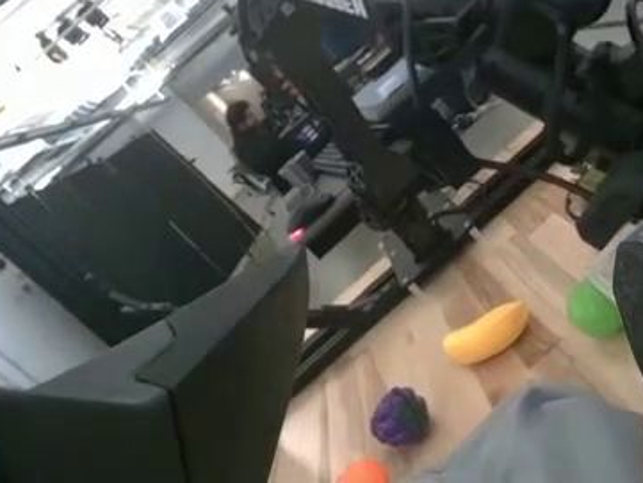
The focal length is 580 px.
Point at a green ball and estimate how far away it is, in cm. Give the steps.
Pixel: (594, 314)
Endpoints: (571, 294), (618, 331)
Apparent span = sqrt((618 - 571)^2 + (331 - 294)^2) = 60 px
Actual span ≈ 4.4 cm
Depth = focal length * actual span / apparent span = 580 * 4.4 / 60 = 42.5 cm
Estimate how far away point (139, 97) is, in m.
4.206
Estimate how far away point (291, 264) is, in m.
0.096
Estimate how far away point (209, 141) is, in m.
4.563
